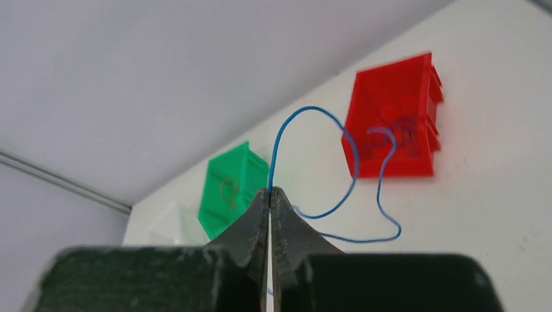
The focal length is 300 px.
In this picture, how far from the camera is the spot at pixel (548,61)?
413 millimetres

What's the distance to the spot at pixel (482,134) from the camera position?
417 millimetres

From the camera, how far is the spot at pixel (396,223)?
427 millimetres

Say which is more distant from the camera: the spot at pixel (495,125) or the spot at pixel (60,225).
the spot at pixel (60,225)

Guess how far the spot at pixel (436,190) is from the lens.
417 millimetres

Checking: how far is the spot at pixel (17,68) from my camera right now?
636 millimetres

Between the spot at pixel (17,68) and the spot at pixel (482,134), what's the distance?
877 millimetres

